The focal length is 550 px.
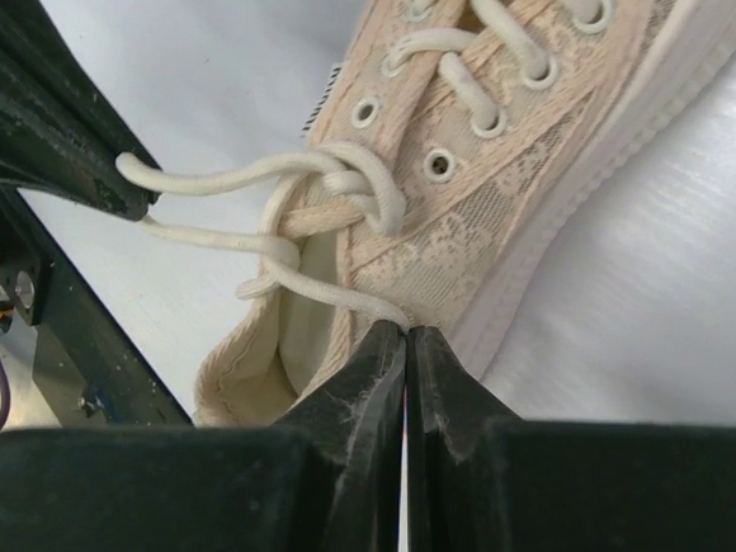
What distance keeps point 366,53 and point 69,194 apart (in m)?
0.09

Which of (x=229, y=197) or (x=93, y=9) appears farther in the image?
(x=93, y=9)

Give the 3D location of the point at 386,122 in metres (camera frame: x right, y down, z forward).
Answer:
(0.005, -0.038, 0.134)

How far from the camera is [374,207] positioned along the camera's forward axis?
13.4 cm

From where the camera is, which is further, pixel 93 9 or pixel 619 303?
pixel 93 9

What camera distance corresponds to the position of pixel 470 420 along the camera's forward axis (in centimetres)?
8.2

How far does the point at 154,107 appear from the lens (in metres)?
0.32

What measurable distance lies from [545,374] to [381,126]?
0.10 meters

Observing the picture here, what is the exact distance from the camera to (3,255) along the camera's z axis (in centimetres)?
48.1

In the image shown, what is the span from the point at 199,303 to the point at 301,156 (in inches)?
7.92

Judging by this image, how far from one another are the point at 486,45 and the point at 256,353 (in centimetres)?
10.3

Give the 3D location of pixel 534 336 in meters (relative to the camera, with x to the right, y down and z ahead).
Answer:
(0.058, 0.021, 0.186)

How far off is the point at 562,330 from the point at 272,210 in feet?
0.34

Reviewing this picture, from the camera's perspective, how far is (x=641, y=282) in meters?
0.16

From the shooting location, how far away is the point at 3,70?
0.438 ft

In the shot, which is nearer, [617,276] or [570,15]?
[570,15]

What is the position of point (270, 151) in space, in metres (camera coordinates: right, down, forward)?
(-0.045, -0.059, 0.261)

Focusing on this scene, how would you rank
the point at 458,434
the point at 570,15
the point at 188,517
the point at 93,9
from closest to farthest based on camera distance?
the point at 188,517
the point at 458,434
the point at 570,15
the point at 93,9

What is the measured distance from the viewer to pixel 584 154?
0.405 feet

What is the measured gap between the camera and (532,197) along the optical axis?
128 mm

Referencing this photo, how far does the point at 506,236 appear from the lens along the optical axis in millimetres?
132

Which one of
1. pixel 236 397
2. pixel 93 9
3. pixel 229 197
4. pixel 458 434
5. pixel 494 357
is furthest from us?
pixel 93 9
